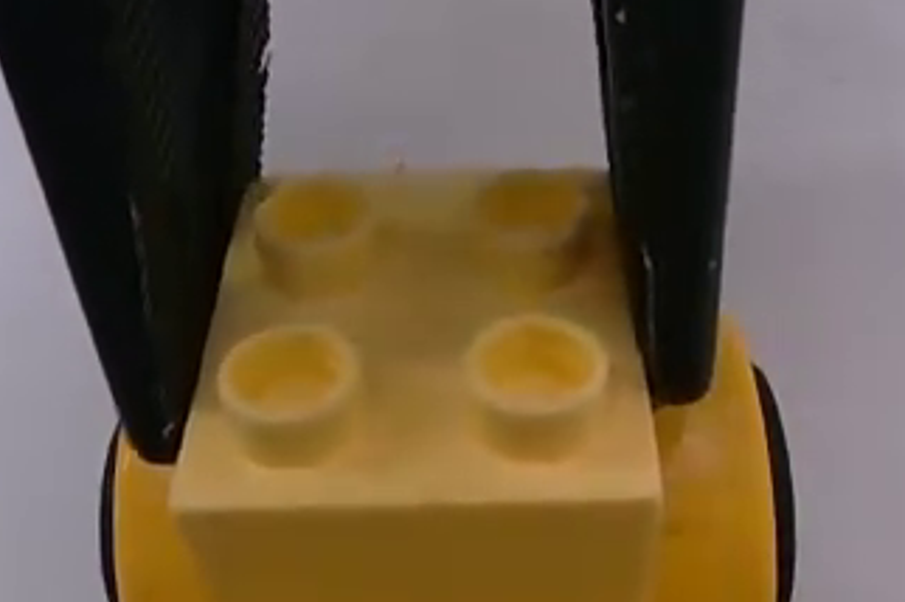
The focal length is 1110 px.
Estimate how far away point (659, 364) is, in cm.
7.9
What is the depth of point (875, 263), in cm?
15.0
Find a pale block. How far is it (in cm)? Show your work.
Position in the image: (420, 364)
Edges: (189, 425), (650, 409)
Span in the image = sqrt((650 - 189)^2 + (425 - 409)^2) = 461 px
True span: about 3.3 cm
Depth = focal length * true span / span in the image = 1110 * 3.3 / 461 = 7.9 cm
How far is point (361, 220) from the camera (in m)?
0.088
